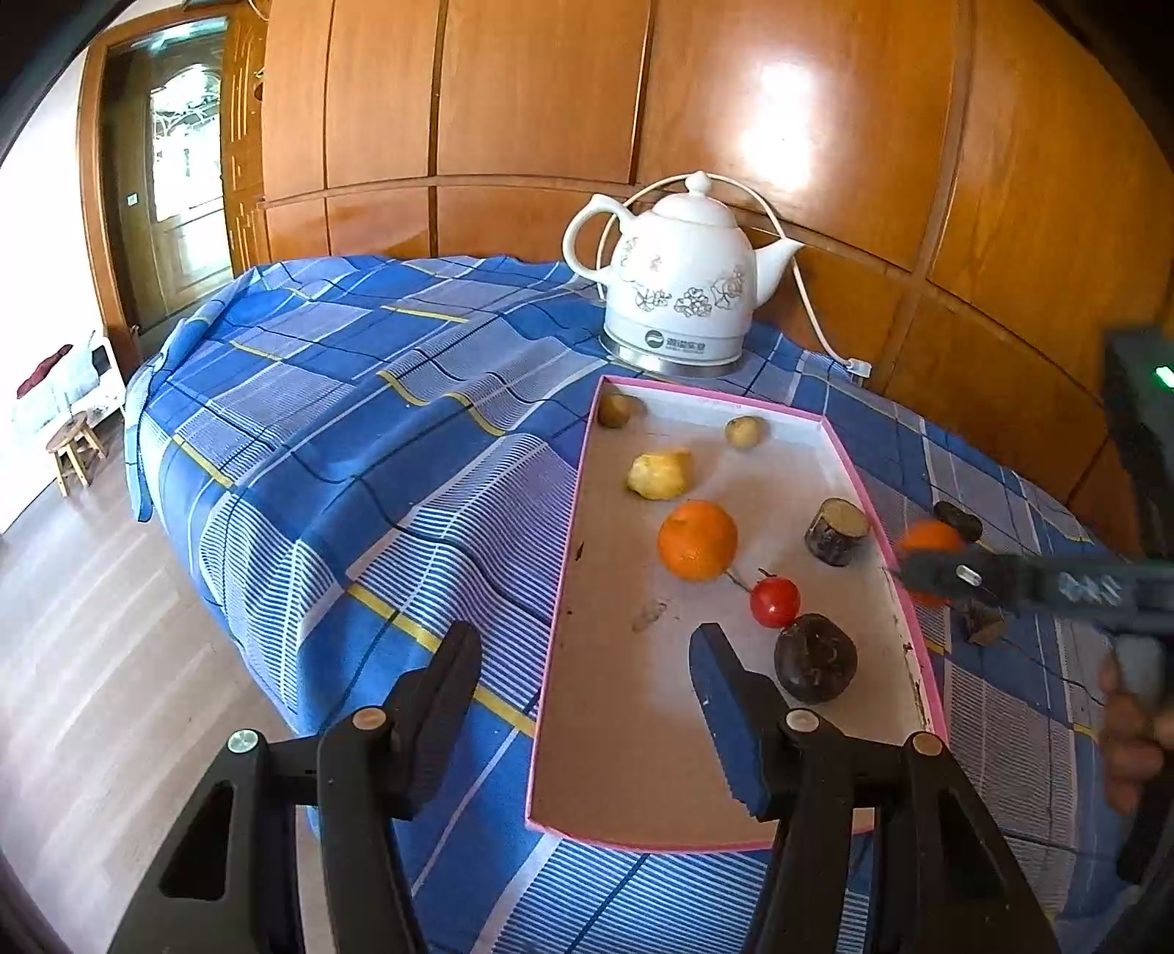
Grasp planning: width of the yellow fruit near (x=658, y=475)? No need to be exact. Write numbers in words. Four centimetres
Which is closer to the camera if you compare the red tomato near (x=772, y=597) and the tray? The tray
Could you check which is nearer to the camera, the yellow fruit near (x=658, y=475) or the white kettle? The yellow fruit
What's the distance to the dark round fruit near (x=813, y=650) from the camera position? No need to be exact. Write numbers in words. Eighteen centimetres
